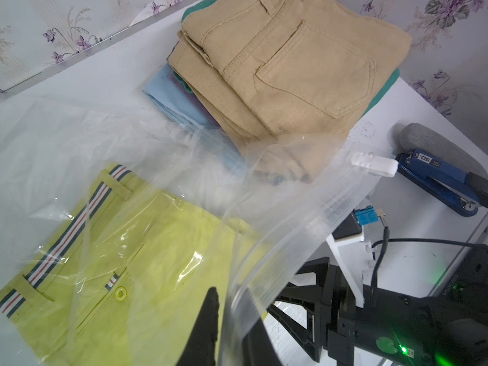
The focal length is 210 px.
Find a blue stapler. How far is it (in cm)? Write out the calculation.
Position in the image: (461, 189)
Edge pixels: (442, 201), (458, 168)
Size in pixels = √((458 - 442)² + (201 - 168)²) = 37 px
Real size ≈ 6.1 cm
Depth = focal length · real size / size in pixels = 210 · 6.1 / 37 = 34.6 cm
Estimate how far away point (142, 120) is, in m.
0.376
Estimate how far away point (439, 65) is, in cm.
44.3
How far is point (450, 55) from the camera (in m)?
0.422
